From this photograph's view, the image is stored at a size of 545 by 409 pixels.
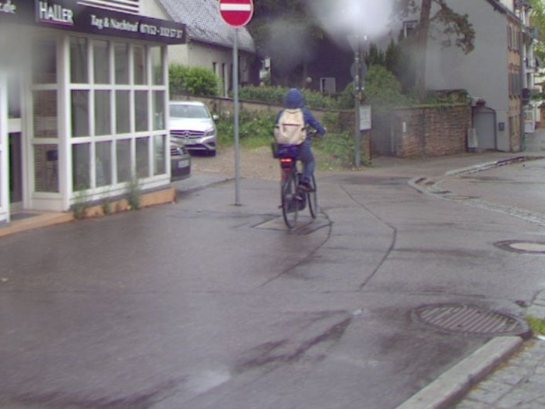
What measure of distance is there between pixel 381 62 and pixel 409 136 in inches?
303

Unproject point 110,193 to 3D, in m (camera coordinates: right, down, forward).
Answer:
(-2.19, -0.14, 10.37)

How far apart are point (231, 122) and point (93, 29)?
661 inches

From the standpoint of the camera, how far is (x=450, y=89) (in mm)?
38856

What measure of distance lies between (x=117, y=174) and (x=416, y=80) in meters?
27.5

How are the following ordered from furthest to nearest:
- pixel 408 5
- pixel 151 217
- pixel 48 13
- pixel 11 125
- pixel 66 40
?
pixel 408 5 > pixel 66 40 > pixel 151 217 > pixel 11 125 > pixel 48 13

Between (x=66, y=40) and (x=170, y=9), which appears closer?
(x=66, y=40)

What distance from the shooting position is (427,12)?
34004 millimetres

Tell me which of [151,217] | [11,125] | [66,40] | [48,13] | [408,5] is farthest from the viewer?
[408,5]

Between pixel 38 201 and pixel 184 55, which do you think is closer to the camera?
pixel 38 201

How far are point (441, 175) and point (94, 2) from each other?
12.2 metres

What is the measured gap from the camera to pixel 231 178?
1621 cm

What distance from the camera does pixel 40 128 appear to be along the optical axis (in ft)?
33.2

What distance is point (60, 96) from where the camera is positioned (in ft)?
30.7

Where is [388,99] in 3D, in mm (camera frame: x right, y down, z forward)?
(4523, -3980, 30466)

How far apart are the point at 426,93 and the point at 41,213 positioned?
2781 centimetres

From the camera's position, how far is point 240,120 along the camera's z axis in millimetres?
26419

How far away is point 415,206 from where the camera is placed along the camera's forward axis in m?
12.2

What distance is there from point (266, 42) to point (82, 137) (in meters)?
28.7

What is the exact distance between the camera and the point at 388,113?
3052cm

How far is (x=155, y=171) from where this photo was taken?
456 inches

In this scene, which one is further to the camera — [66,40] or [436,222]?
[66,40]

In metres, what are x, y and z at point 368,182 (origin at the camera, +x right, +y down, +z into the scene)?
(2.07, -0.49, 17.26)
